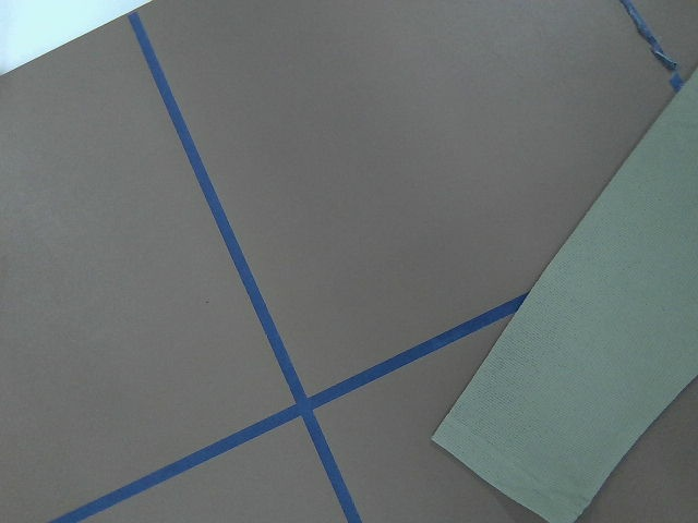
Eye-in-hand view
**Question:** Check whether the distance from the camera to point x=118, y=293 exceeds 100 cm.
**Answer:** no

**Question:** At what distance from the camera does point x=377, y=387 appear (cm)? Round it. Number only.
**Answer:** 41

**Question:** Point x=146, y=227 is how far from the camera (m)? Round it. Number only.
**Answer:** 0.44

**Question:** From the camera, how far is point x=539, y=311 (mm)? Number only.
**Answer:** 409

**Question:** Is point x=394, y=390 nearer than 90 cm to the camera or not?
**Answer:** yes

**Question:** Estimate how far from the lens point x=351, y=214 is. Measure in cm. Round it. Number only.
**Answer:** 43

